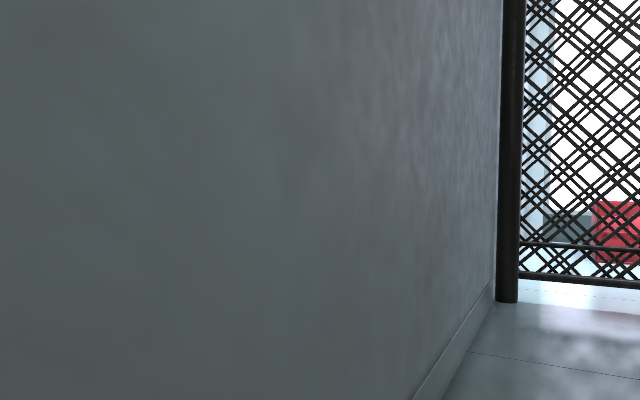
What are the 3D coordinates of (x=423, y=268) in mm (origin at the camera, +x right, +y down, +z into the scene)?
(182, 120, 869)

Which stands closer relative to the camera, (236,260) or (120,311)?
(120,311)

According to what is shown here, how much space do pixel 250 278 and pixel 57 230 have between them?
0.550 feet

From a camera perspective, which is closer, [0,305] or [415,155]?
[0,305]

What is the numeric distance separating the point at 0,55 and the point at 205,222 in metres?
0.153

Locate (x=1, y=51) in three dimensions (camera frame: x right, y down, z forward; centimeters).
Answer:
(-13.1, -6.1, 20.3)

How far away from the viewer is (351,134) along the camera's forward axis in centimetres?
54.9

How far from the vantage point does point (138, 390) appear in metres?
0.276

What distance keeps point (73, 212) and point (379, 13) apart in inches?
19.38

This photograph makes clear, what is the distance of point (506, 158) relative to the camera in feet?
5.838

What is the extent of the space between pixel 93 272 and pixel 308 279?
0.242m

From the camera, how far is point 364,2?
572 mm

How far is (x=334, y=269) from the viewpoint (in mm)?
517

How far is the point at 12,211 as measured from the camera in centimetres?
20.9

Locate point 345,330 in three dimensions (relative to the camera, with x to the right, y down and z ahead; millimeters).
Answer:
(28, 145, 550)

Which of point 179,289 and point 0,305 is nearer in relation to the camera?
point 0,305

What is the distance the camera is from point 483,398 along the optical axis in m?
1.011

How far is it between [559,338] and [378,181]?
106.0cm

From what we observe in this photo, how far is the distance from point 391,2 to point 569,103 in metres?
3.450

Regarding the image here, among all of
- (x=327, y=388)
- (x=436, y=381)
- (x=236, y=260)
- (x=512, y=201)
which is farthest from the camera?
(x=512, y=201)

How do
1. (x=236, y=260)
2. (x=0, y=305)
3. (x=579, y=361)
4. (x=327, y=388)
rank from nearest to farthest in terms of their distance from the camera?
1. (x=0, y=305)
2. (x=236, y=260)
3. (x=327, y=388)
4. (x=579, y=361)

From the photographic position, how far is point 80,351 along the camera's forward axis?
24.1 cm

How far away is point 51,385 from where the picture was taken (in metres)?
0.228
